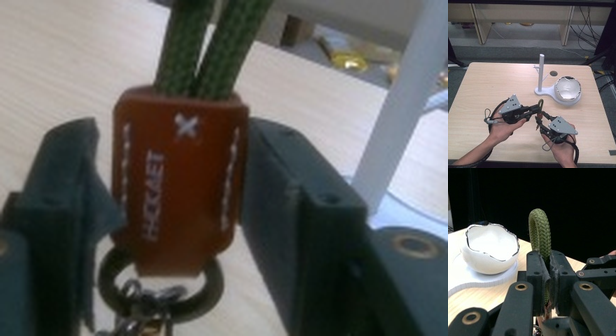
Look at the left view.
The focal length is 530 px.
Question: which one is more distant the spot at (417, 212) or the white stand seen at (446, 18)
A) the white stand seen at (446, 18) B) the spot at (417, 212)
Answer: B)

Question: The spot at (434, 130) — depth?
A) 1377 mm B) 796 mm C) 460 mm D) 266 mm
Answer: C)

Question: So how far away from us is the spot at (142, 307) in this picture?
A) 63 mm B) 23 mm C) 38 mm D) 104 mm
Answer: D)

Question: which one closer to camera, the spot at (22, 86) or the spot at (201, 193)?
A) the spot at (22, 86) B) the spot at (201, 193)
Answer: B)

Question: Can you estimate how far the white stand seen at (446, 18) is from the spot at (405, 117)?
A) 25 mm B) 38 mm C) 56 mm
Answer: C)

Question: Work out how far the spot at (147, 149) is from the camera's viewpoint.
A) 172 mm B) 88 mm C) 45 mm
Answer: B)

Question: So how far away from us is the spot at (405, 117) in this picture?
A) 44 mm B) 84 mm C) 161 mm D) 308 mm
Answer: D)

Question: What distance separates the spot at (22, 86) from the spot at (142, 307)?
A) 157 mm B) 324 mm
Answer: B)

